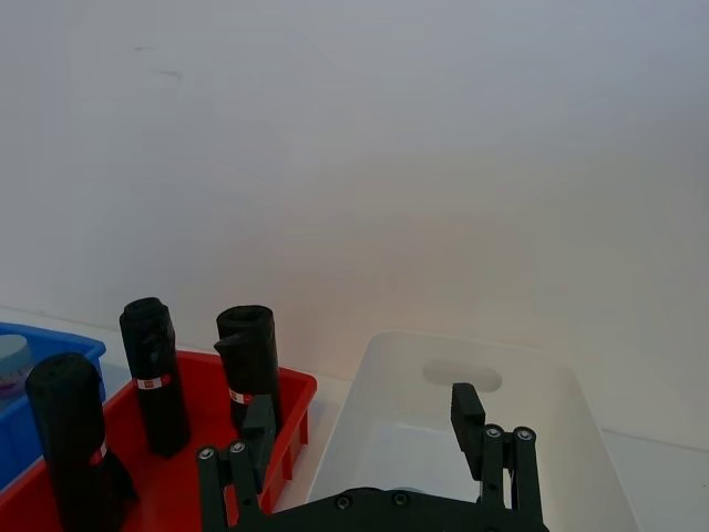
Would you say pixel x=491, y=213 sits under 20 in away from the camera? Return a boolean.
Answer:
True
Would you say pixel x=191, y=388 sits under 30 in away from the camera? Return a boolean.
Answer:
True
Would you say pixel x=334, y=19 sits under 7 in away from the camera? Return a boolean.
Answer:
False
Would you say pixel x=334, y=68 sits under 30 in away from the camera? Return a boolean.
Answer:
True
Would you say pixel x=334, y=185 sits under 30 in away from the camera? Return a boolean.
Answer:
True
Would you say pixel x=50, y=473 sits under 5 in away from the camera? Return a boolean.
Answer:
False
